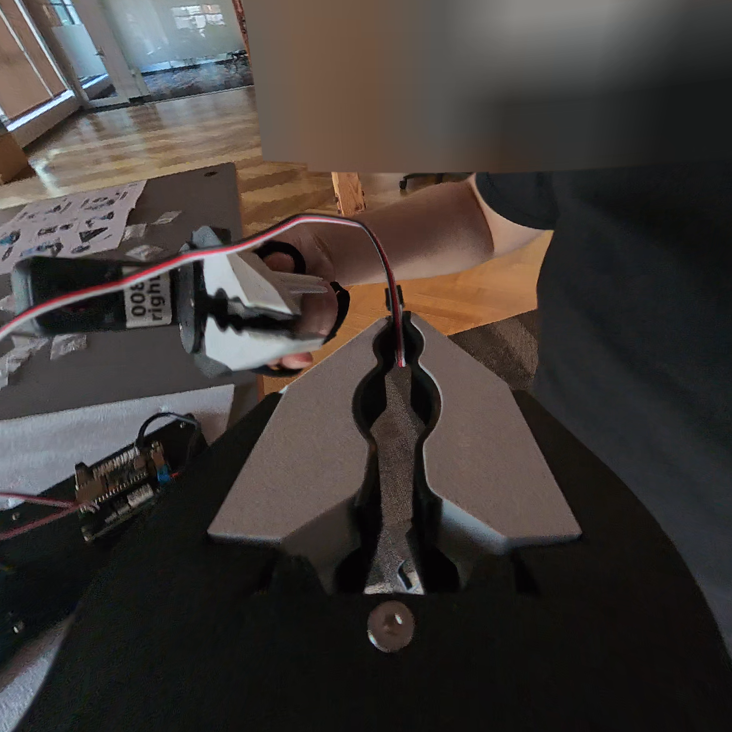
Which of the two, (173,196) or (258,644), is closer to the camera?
(258,644)

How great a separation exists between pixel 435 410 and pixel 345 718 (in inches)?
2.27

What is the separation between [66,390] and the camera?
49.9cm

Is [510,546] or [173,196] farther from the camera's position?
[173,196]

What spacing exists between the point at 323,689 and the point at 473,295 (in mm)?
2326

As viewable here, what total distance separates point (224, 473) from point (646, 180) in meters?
0.250

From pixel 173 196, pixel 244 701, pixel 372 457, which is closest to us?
pixel 244 701

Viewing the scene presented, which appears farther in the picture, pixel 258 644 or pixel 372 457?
pixel 372 457

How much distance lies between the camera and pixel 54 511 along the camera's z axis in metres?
0.366

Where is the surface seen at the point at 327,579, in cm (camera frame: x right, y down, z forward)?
(-0.7, 4.3, 8.2)

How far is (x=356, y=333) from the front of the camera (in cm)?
214.9

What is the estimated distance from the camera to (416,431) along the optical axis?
5.353 ft

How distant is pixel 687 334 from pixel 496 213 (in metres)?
0.236

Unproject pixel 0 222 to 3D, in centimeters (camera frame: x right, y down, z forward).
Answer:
(-83.7, -33.4, 98.5)

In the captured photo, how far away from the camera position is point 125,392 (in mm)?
478

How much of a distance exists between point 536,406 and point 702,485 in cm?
18.9

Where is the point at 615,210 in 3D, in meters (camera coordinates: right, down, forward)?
(0.151, -0.094, 0.219)

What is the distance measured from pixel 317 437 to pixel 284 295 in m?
0.108

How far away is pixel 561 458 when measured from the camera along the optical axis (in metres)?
0.075

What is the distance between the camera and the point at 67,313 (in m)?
0.247

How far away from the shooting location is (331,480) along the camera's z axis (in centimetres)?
7.6

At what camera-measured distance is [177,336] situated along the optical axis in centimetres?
54.5

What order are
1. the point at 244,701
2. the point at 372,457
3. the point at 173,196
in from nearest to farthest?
the point at 244,701, the point at 372,457, the point at 173,196
